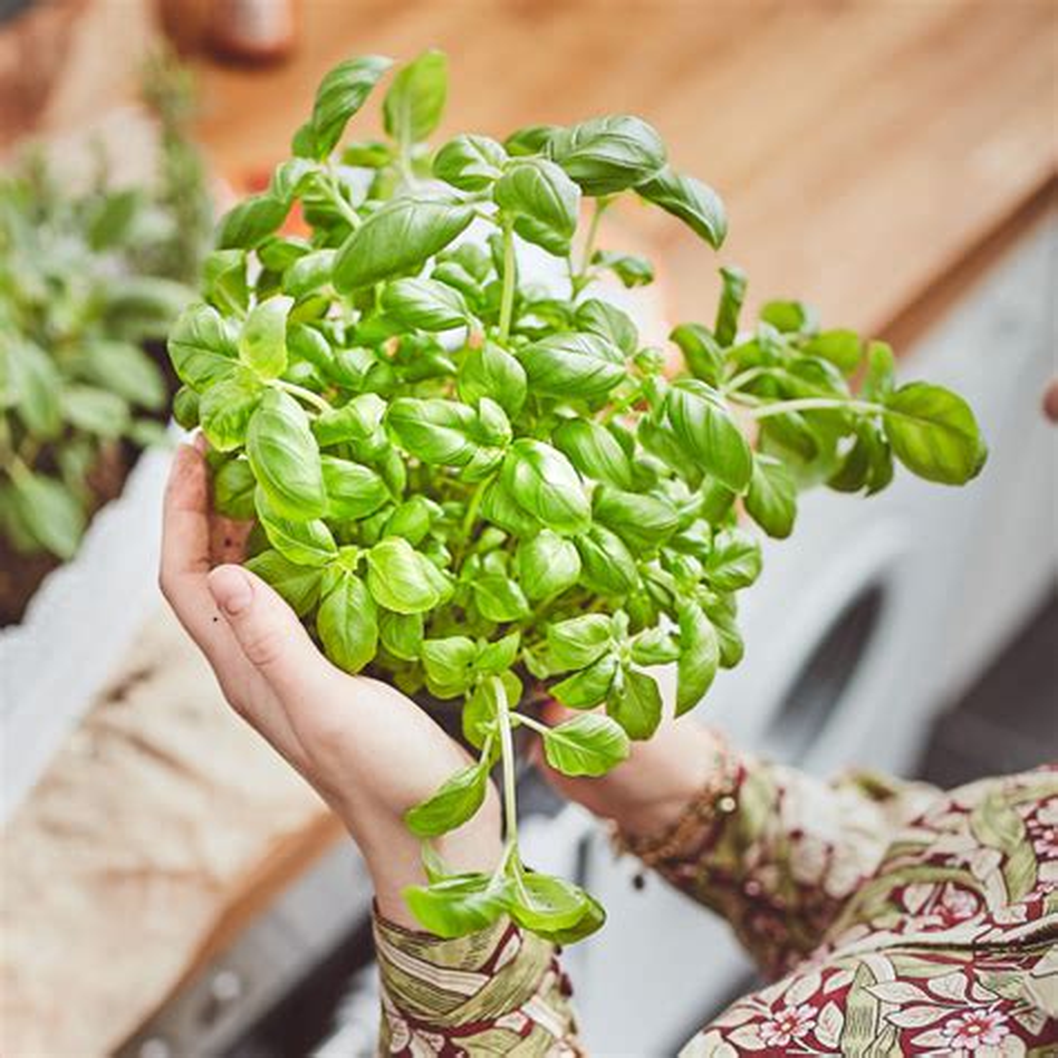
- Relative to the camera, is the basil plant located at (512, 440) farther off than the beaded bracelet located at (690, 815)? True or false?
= False.
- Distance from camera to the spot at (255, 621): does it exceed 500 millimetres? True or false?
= True.
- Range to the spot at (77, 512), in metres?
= 1.21
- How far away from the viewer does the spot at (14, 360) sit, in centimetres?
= 118
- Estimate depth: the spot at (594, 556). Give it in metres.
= 0.89
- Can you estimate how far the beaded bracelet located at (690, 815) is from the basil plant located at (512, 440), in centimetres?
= 28
